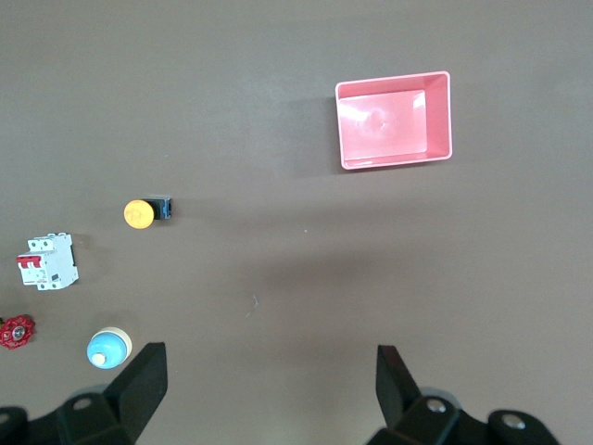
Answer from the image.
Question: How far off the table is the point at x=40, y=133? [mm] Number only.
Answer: 0

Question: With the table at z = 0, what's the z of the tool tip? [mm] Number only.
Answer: 391

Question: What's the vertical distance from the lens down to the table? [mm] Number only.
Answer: 541

